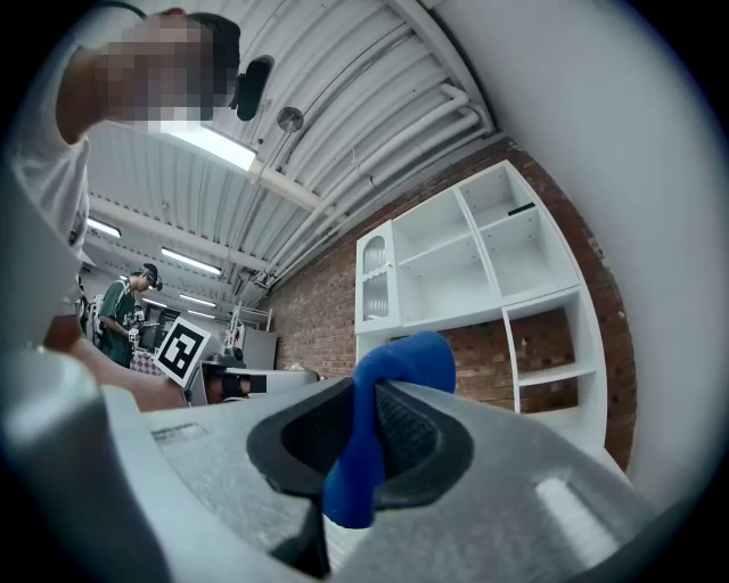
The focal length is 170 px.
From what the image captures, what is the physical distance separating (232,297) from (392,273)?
501.6 centimetres

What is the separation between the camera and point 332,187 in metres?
1.754

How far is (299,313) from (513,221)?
238.4 cm

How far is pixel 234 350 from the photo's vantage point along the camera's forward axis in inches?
7.79

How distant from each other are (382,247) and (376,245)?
60 mm

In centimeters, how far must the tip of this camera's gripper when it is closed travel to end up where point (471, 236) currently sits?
76.5

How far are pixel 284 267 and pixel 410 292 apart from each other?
2.314 m

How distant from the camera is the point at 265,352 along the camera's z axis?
2.285 m

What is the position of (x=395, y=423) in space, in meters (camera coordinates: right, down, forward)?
(0.016, 0.072, 0.079)

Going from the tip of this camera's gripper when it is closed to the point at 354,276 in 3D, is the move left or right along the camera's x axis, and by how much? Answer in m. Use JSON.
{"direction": "left", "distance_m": 0.102}

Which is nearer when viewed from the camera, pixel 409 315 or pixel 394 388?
pixel 394 388

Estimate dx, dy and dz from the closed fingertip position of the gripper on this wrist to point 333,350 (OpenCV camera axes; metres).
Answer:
(-0.302, 0.507, 1.445)

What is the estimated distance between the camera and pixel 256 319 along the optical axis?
3.086m

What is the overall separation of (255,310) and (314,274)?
166.9 cm

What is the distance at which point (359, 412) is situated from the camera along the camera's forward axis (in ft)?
0.324

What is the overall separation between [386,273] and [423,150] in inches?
41.40

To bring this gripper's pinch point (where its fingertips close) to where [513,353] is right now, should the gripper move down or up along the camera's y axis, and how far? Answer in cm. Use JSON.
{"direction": "down", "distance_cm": 14.7}

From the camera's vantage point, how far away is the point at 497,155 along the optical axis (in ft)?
2.980

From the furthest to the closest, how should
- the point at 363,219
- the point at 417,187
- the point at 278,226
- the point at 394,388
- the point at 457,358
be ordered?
the point at 278,226 → the point at 363,219 → the point at 417,187 → the point at 457,358 → the point at 394,388

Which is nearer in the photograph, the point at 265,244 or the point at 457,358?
the point at 457,358

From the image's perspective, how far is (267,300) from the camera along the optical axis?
3.650m

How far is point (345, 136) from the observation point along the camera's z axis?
4.254ft

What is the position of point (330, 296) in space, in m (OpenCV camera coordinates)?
(-0.383, 0.066, 1.847)

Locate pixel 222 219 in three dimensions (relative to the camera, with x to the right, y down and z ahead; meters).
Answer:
(-2.180, -1.088, 2.060)

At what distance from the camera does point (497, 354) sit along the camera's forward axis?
0.681m

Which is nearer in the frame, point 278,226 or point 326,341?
point 326,341

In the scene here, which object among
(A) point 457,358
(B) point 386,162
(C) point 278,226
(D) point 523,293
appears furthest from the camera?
(C) point 278,226
